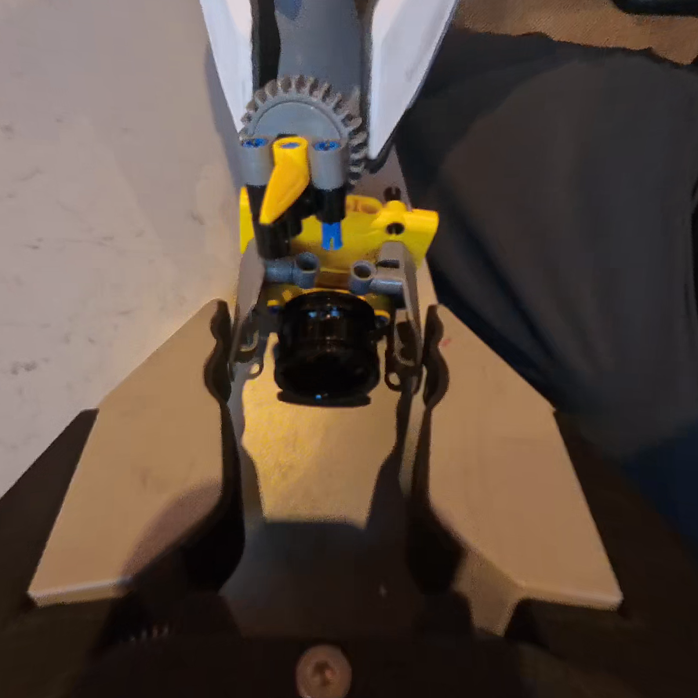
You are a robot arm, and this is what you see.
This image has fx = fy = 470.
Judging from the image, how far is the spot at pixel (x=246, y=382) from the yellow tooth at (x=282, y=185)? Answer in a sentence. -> They're about 7.3 centimetres apart.
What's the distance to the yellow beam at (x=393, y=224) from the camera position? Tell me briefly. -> 13.1 centimetres.
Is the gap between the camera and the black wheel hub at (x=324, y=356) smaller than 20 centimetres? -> yes
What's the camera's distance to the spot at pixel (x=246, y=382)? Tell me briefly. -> Looks like 15.0 centimetres.
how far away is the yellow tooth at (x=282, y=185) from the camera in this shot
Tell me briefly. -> Somewhere near 9.5 centimetres.
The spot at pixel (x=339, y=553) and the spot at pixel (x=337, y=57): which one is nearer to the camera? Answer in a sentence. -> The spot at pixel (x=339, y=553) is closest.
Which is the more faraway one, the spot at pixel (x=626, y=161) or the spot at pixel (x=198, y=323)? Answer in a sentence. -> The spot at pixel (x=626, y=161) is farther.
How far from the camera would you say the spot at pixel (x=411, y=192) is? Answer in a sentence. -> It's about 29.5 centimetres away.
